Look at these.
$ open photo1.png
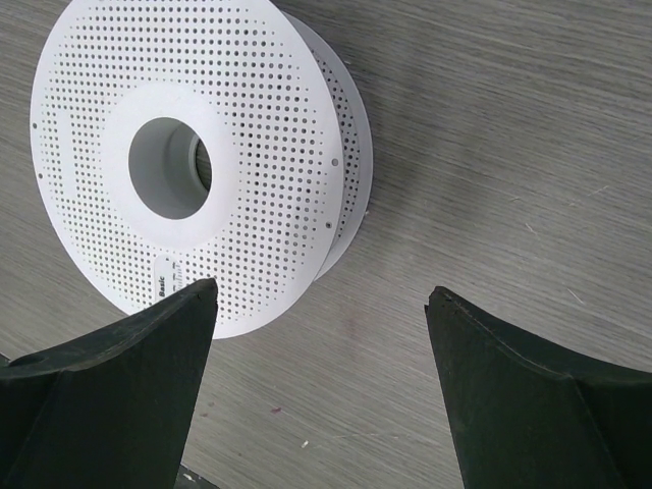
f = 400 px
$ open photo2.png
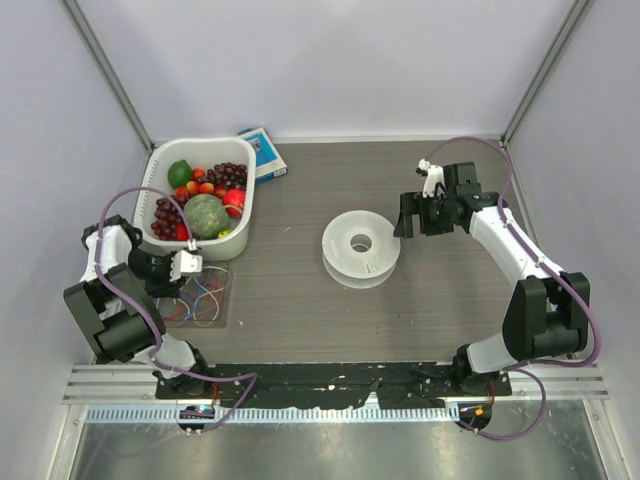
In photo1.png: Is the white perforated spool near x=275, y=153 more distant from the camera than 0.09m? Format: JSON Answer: {"result": true}
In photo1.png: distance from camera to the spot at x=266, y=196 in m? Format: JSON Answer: {"result_m": 0.199}
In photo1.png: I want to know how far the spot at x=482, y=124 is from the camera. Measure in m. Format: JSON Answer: {"result_m": 0.221}
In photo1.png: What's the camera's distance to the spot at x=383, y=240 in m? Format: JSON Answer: {"result_m": 0.255}
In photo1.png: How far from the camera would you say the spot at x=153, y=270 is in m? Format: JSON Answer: {"result_m": 0.234}
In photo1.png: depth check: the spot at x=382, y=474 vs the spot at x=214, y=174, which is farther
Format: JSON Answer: {"result": "spot at x=382, y=474"}
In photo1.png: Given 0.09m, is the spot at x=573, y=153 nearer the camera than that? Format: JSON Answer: {"result": false}
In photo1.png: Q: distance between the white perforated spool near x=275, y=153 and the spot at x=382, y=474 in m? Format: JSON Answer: {"result_m": 0.252}
